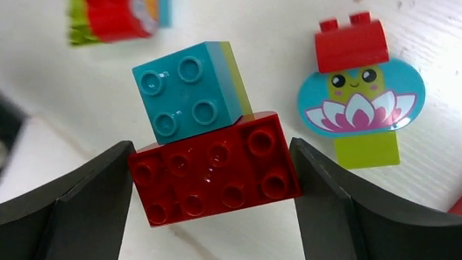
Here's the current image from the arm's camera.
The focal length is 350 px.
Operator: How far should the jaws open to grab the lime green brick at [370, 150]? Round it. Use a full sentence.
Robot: The lime green brick at [370, 150] measures 2 centimeters across.
